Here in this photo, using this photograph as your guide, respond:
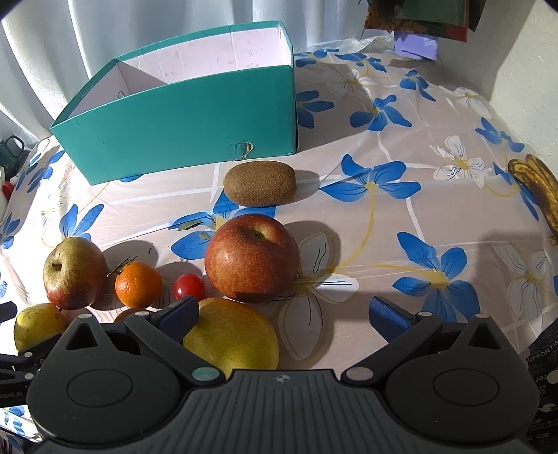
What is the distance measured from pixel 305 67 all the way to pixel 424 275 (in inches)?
15.80

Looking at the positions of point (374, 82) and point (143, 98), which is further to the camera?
point (374, 82)

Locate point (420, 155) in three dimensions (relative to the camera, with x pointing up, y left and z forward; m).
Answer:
(0.089, -0.171, 0.277)

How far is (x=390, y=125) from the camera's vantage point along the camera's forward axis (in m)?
0.305

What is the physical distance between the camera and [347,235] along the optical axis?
0.742 feet

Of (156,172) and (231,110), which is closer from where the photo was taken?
(231,110)

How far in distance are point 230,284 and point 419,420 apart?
0.144 m

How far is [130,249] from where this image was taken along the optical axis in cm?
23.4

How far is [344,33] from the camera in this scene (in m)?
0.453

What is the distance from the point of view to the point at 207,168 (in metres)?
0.283

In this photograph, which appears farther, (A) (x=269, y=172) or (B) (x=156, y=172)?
(B) (x=156, y=172)

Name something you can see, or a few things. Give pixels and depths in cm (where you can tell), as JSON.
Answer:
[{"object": "spotted banana", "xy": [538, 189]}, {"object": "teal box", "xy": [181, 126], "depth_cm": 23.4}, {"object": "cherry tomato", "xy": [189, 286], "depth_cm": 19.0}, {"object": "kiwi", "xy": [259, 188], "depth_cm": 22.5}, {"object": "mandarin", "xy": [138, 283], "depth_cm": 17.6}, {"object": "yellow fruit", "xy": [234, 336], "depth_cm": 13.9}]

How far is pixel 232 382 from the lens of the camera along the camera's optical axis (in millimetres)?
52

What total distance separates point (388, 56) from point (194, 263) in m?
0.571

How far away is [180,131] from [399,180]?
234 millimetres

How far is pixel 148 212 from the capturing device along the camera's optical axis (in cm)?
25.6

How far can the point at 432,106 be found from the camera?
339 millimetres

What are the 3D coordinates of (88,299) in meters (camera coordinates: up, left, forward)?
(-0.061, 0.166, 0.176)
